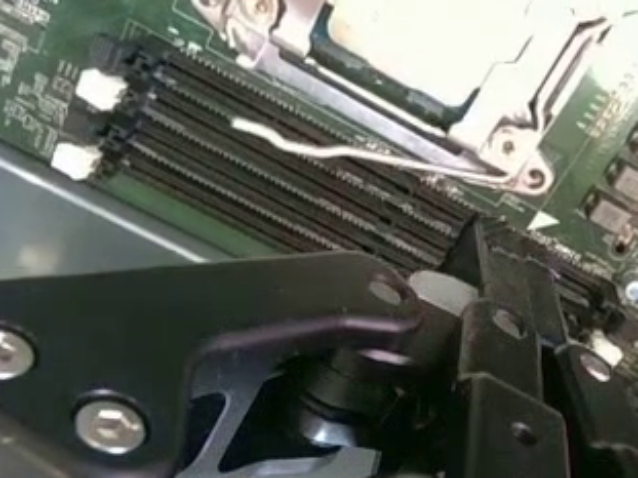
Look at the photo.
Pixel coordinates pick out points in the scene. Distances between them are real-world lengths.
1. What is the Euclidean distance between point x=362, y=132 and point x=335, y=241? Use a full sentence.
Point x=335, y=241 lies at a distance from point x=362, y=132 of about 3.3 centimetres.
2. Camera distance of point x=362, y=132? Use a full sentence.
In camera coordinates, point x=362, y=132 has a depth of 21.8 centimetres.
3. Tell me how much more distant point x=526, y=68 is than point x=269, y=306. Use a full sentence.
Relative to the camera, point x=526, y=68 is deeper than point x=269, y=306 by 10.3 centimetres.
4. Camera-to-point x=263, y=181 range? Use a full sentence.
The z-distance from the camera to point x=263, y=181 is 22.8 centimetres.
5. Work out how far point x=563, y=216 is from the camera's viewpoint. Use a full sentence.
In camera coordinates, point x=563, y=216 has a depth of 21.9 centimetres.
